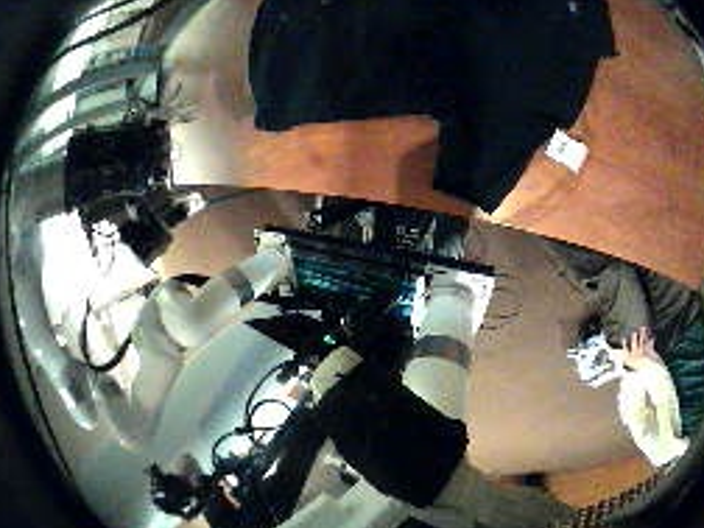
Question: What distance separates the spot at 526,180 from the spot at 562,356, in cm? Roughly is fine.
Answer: ~156cm

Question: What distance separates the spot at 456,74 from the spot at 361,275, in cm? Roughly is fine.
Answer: ~40cm

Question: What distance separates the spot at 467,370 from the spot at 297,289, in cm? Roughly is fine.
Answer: ~47cm

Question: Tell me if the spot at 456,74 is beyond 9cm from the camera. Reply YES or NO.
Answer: YES.

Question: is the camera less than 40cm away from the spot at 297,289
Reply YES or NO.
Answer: NO.

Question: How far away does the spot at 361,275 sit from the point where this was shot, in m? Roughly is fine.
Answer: Looks like 0.46m.

